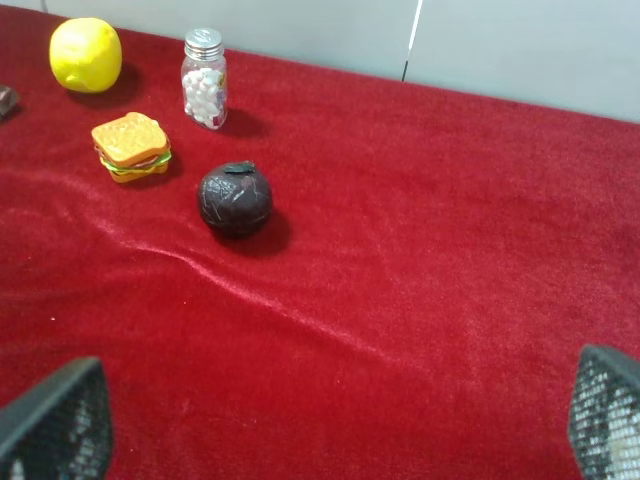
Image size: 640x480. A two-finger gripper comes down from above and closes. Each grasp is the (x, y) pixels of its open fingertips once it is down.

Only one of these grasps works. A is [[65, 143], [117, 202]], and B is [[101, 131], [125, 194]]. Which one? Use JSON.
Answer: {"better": "B", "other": "slips"}

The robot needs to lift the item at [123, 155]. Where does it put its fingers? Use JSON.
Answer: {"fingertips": [[89, 170], [173, 141]]}

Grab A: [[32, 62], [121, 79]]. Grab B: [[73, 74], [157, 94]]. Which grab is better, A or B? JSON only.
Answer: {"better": "A", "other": "finger_hits_object"}

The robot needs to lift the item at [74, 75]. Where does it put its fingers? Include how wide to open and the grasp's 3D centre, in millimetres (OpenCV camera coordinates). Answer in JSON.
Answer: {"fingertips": [[40, 65], [133, 54]], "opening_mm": 86, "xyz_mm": [-220, -175, 583]}

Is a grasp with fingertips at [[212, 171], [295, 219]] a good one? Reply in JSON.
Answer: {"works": true}

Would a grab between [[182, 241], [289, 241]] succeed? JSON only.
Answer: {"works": false, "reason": "slips"}

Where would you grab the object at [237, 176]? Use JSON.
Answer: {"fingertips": [[183, 208], [286, 206]]}

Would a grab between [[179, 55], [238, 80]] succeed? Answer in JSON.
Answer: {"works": true}

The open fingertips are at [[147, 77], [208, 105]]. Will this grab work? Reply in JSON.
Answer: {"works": false, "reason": "misses"}

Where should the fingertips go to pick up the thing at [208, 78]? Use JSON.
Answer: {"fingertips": [[170, 70], [237, 69]]}

